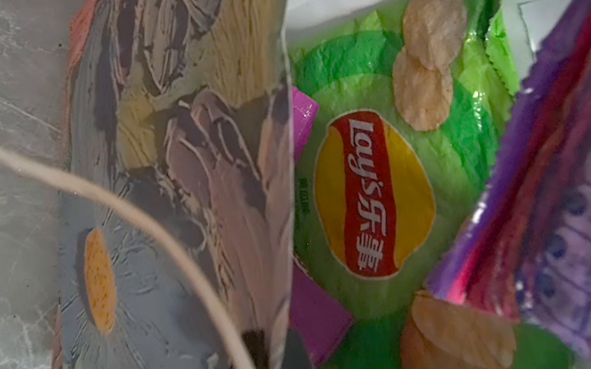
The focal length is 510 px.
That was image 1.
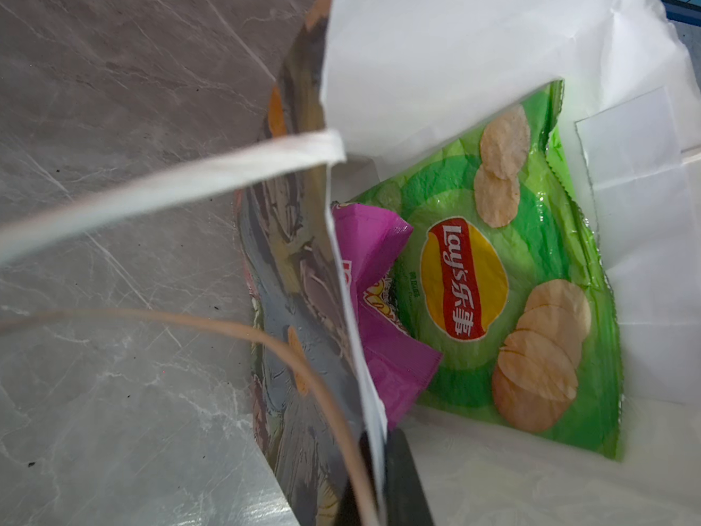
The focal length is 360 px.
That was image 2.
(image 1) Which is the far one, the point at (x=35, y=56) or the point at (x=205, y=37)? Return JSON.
{"result": "point at (x=35, y=56)"}

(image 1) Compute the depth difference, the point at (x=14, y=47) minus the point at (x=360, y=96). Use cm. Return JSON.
{"result_cm": 7.9}

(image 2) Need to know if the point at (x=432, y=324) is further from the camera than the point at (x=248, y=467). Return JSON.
{"result": false}

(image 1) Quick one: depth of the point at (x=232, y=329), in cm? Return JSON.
{"result_cm": 9.3}

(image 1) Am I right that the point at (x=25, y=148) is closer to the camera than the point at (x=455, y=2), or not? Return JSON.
{"result": false}

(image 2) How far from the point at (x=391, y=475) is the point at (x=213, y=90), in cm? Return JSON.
{"result_cm": 36.1}

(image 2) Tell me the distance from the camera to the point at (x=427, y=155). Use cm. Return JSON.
{"result_cm": 22.8}

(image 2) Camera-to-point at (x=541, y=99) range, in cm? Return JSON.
{"result_cm": 17.3}

